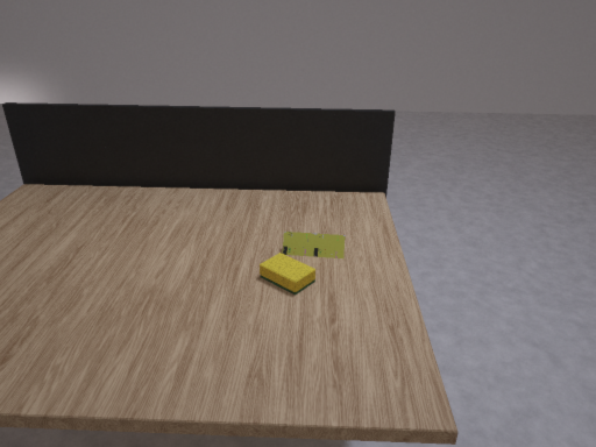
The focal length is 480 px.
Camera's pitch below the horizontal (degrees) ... 27°
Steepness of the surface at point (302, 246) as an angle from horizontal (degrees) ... 57°
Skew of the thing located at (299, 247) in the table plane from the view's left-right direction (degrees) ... 6°
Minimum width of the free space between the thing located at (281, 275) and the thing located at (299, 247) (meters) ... 0.047 m
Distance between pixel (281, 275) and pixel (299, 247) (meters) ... 0.152 m
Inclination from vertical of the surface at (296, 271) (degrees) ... 89°
